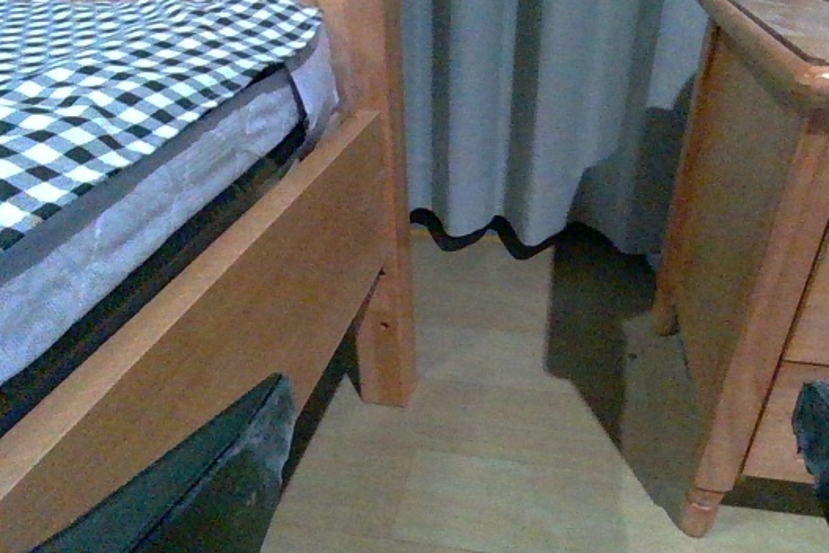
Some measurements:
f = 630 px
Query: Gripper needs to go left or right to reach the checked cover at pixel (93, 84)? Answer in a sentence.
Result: The side of the gripper that the checked cover at pixel (93, 84) is on is the left.
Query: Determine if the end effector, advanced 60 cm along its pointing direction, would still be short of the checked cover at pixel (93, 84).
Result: no
